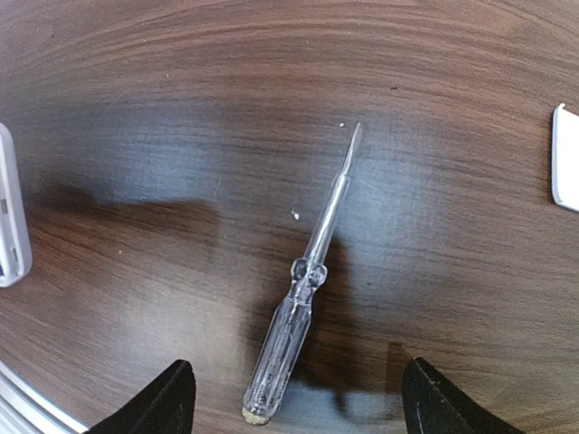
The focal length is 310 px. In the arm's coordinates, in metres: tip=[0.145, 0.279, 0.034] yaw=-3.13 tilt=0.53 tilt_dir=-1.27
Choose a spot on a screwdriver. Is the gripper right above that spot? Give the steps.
Screwdriver: pixel (292, 316)
Where the gripper would land: (309, 353)
Offset right in the picture ~ -0.006 m
Offset up in the picture ~ 0.016 m
Picture right, in the arm's axes = (cos(yaw), sin(yaw)) = (cos(-3.13), sin(-3.13)) = (-1.000, -0.012)
Picture up, in the arm's axes = (-sin(yaw), cos(yaw)) = (0.012, -1.000)
Move = offset right * picture right + offset up * picture up = -0.006 * (-1.000, -0.012) + 0.016 * (0.012, -1.000) = (0.006, -0.016) m
Goal = tip + move = (0.145, 0.279) + (0.006, -0.016) = (0.151, 0.263) m
Distance to move = sqrt(0.006**2 + (-0.016)**2) = 0.017 m
Lined up (within 0.02 m)? 0.017 < 0.02, so yes
